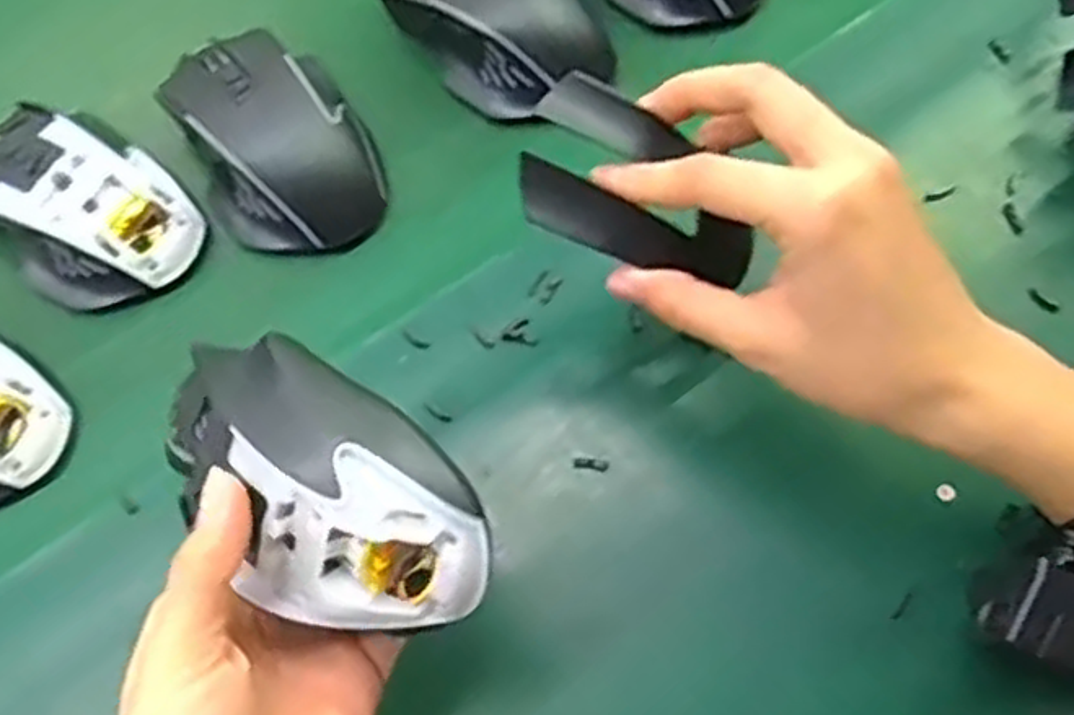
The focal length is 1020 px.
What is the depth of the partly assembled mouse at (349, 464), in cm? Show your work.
Edges: (171, 405), (478, 607)
Actual size ≈ 10.7 cm
Size in the image = √((478 - 171)² + (607 - 405)²) = 367 px
Distance from the camera = focal length × actual size / size in the image = 1020 × 10.7 / 367 = 29.7 cm
